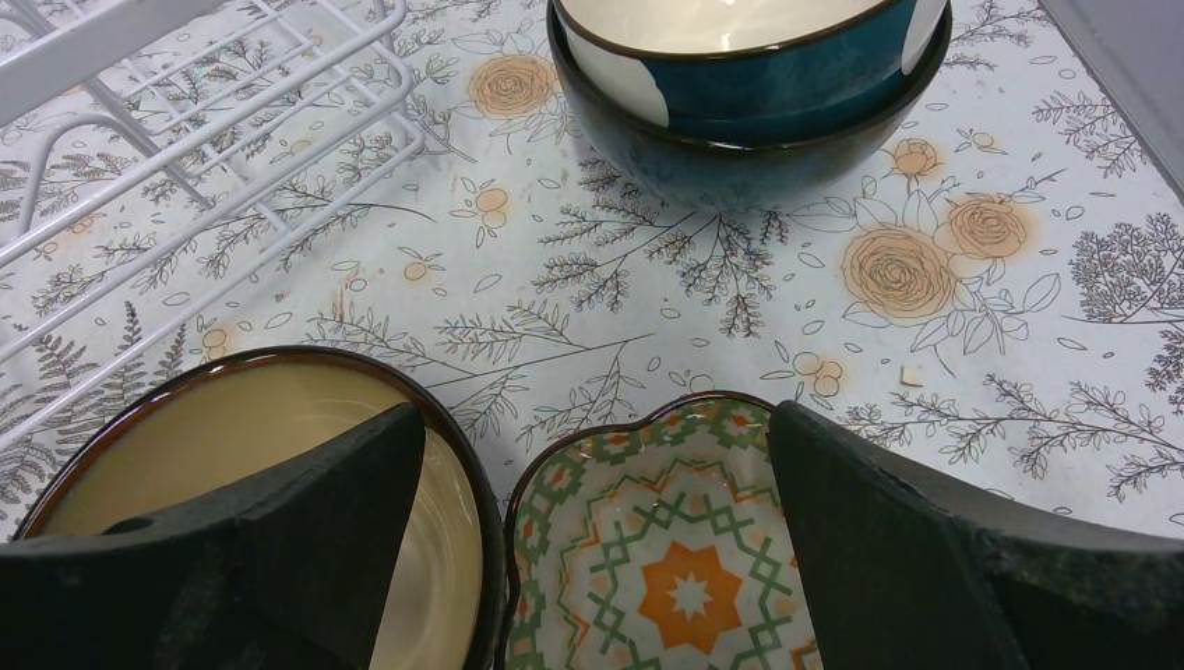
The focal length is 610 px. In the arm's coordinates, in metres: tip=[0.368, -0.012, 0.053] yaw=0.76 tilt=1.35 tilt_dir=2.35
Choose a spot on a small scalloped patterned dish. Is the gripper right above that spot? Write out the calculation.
Small scalloped patterned dish: at (647, 496)
Where the gripper would land: (597, 429)
Gap right in the picture ≈ 0.012 m
Gap up in the picture ≈ -0.015 m
Picture right, in the arm's axes = (cos(yaw), sin(yaw)) = (cos(0.76), sin(0.76)) = (0.725, 0.689)
Picture up, in the arm's axes = (-sin(yaw), cos(yaw)) = (-0.689, 0.725)
Move = gap right × picture right + gap up × picture up = 0.012 × (0.725, 0.689) + (-0.015) × (-0.689, 0.725) = (0.019, -0.003) m
Target = tip + move = (0.368, -0.012) + (0.019, -0.003) = (0.387, -0.015) m
Length of the move = √(0.019² + (-0.003)²) = 0.019 m
Lined up (within 0.02 m)? 0.019 < 0.02, so yes
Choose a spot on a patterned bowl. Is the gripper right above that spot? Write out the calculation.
Patterned bowl: at (704, 175)
Where the gripper would land: (597, 429)
Gap right in the picture ≈ 0.032 m
Gap up in the picture ≈ 0.072 m
Picture right, in the arm's axes = (cos(yaw), sin(yaw)) = (cos(0.76), sin(0.76)) = (0.725, 0.689)
Picture up, in the arm's axes = (-sin(yaw), cos(yaw)) = (-0.689, 0.725)
Move = gap right × picture right + gap up × picture up = 0.032 × (0.725, 0.689) + 0.072 × (-0.689, 0.725) = (-0.026, 0.074) m
Target = tip + move = (0.368, -0.012) + (-0.026, 0.074) = (0.342, 0.062) m
Length of the move = √((-0.026)² + 0.074²) = 0.078 m
Lined up (within 0.02 m)? 0.078 ≥ 0.02, so no
